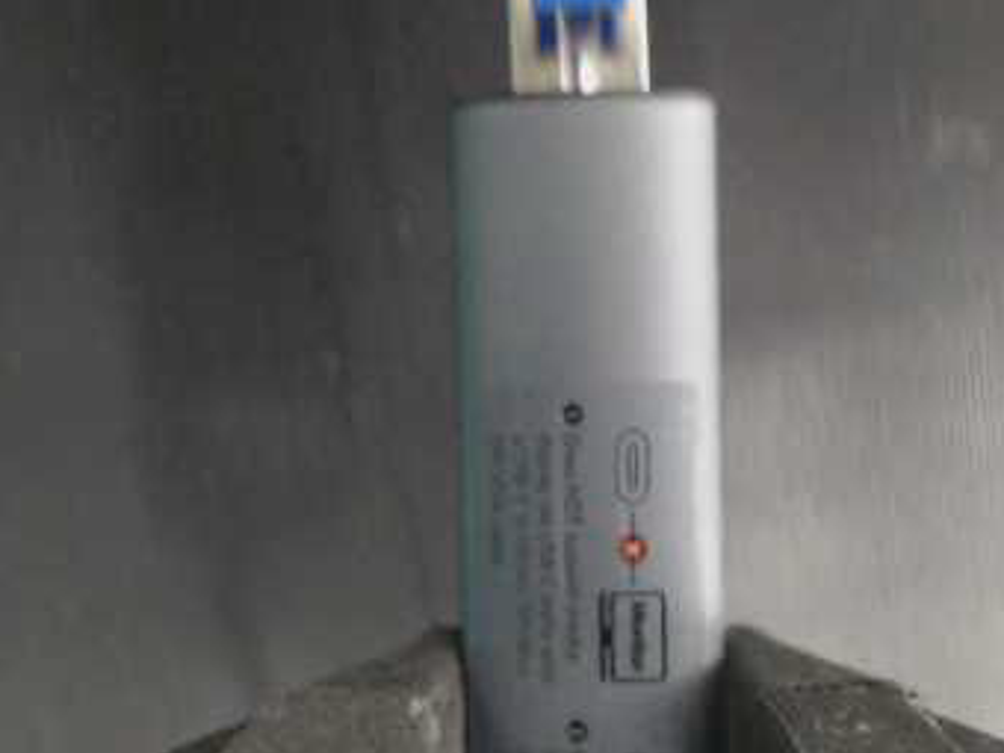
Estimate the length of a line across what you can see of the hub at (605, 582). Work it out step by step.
Real size ≈ 2.1 cm
Opposite edges: (463, 585), (720, 581)
Size in pixels = √((720 − 463)² + (585 − 581)²) = 257 px
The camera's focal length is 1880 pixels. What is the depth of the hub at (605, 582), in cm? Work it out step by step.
Depth = focal length × real size / size in pixels = 1880 × 2.1 / 257 = 15.4 cm
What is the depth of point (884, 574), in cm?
23.2
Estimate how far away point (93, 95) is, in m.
0.23
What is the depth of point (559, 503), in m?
0.15
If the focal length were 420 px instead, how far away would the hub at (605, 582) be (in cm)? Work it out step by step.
Depth = focal length × real size / size in pixels = 420 × 2.1 / 257 = 3.4 cm
